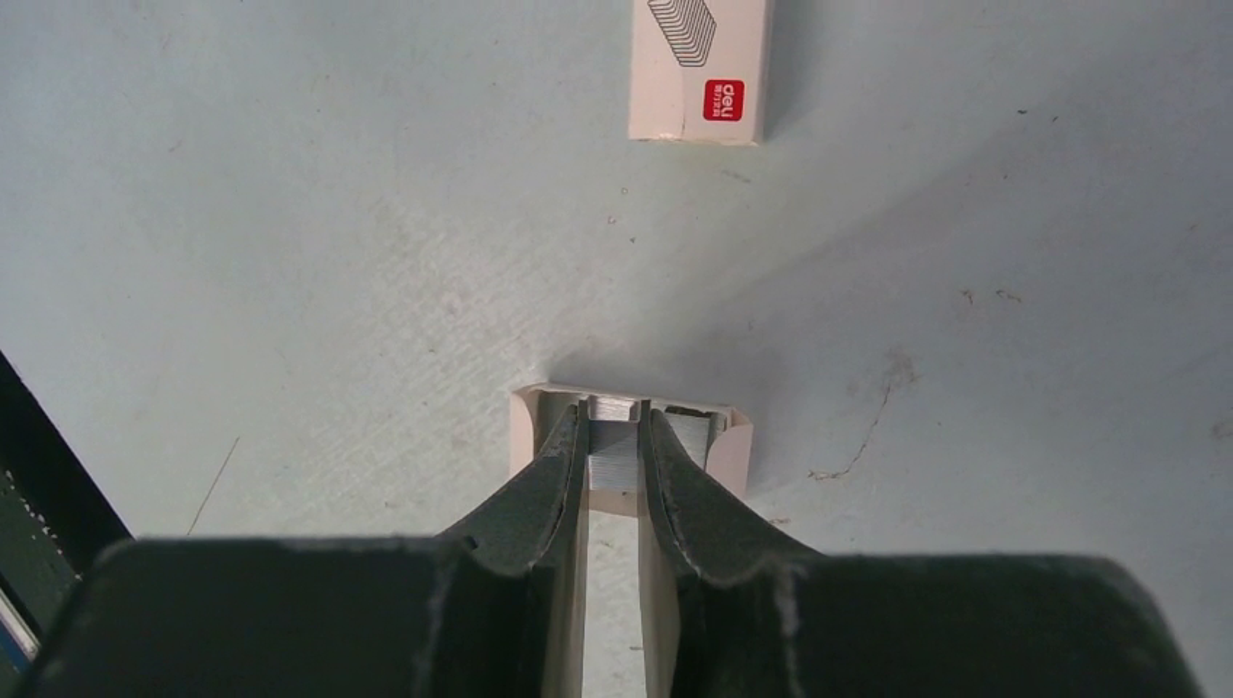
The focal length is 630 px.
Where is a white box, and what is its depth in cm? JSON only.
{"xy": [700, 37], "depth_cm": 13.5}
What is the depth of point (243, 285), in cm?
20.1
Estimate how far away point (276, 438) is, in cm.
21.1
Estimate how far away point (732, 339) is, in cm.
16.6
